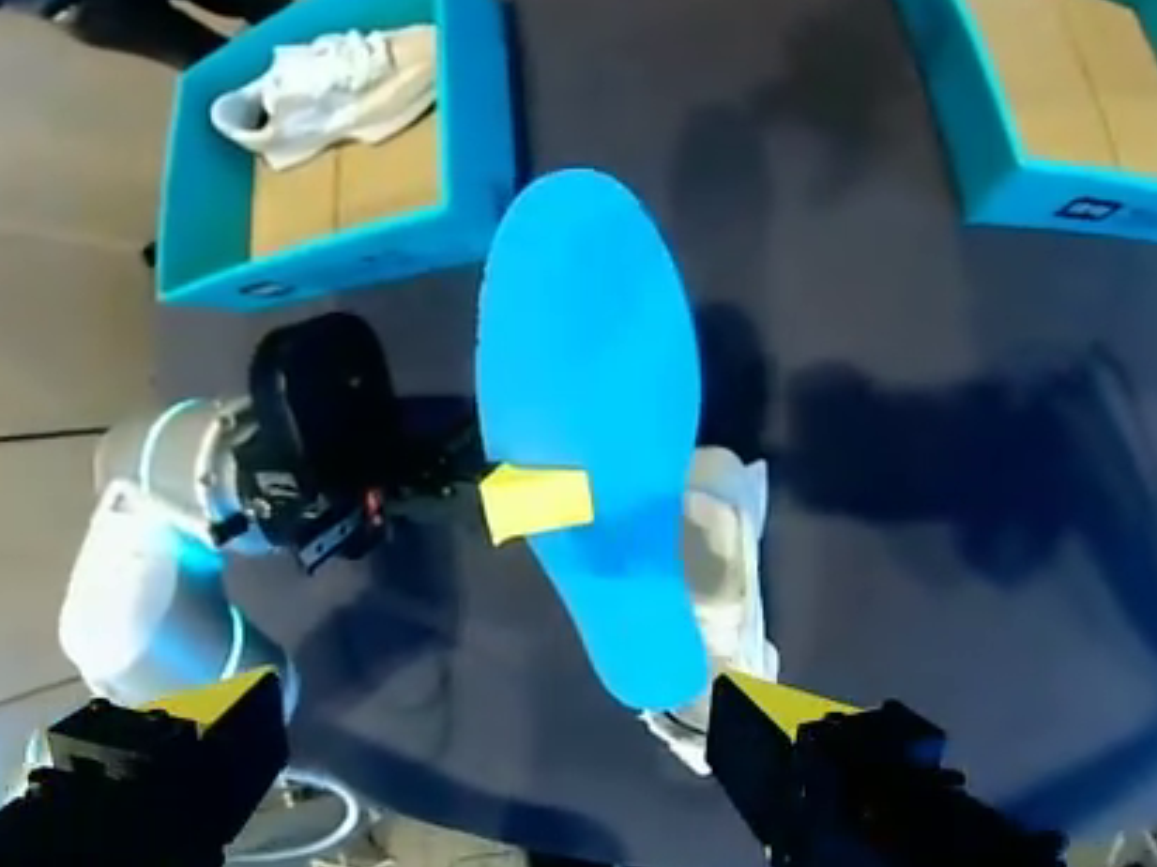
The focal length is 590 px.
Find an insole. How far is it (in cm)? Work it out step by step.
Position in the image: (595, 406)
Edges: (483, 444), (697, 438)
Size in the image = sqrt((697 - 483)^2 + (444 - 438)^2) = 214 px
Actual size ≈ 8.4 cm
Distance = focal length * actual size / size in the image = 590 * 8.4 / 214 = 23.2 cm
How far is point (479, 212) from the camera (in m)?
0.445
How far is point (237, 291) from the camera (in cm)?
55.9
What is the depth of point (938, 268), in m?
0.373
